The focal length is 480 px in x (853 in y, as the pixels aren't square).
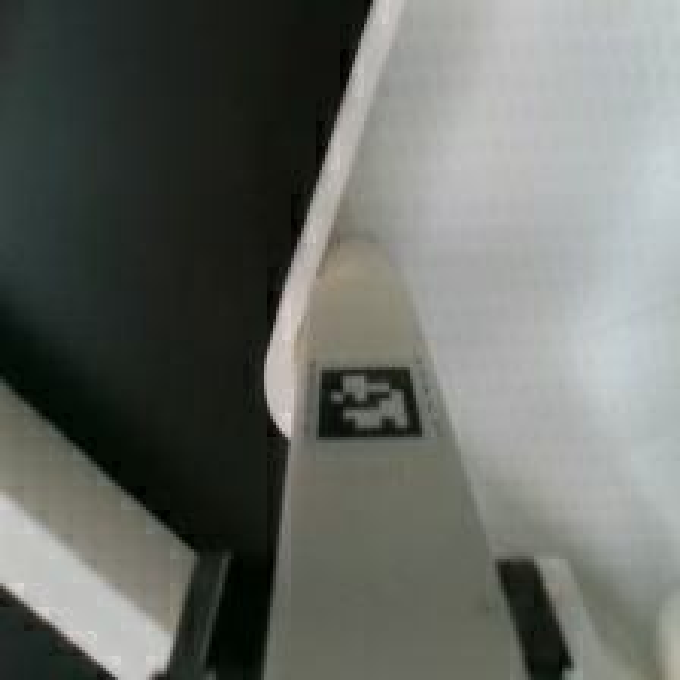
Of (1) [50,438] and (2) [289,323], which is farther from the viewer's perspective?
(1) [50,438]

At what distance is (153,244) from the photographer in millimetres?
177

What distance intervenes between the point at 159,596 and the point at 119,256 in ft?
0.240

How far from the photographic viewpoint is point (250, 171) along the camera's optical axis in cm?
17.2

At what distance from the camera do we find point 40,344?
0.602 ft

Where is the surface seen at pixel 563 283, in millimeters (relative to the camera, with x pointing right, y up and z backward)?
(81, 11, -178)

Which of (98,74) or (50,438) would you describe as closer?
(98,74)

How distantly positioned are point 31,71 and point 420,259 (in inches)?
5.54

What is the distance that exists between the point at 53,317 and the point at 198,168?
0.066 metres

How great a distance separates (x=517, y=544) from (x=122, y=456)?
0.531 feet

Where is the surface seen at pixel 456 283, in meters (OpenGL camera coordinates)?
(0.042, 0.011, -0.178)

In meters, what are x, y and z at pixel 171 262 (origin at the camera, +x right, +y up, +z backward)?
(-0.064, 0.015, -0.178)

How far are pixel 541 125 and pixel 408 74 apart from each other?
48mm

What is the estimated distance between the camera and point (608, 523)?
197mm

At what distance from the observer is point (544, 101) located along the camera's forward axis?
16.6cm

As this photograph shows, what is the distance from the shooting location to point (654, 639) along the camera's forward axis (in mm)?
208

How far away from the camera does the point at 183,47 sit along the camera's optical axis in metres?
0.164

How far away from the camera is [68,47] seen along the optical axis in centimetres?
16.4

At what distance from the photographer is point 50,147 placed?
170 mm

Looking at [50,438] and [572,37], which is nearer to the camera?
[572,37]

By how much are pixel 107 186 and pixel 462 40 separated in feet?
0.420
